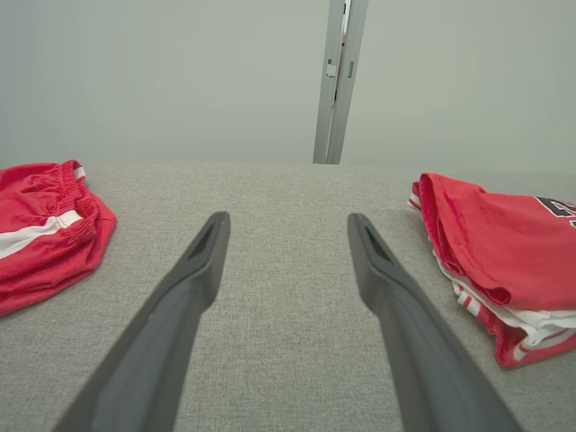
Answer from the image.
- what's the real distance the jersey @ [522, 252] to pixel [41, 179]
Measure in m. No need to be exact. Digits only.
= 0.53
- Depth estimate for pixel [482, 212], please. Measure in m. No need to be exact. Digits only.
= 0.29
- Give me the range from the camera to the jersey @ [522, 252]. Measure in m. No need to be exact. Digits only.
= 0.26
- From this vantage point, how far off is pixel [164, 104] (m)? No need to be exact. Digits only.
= 0.71
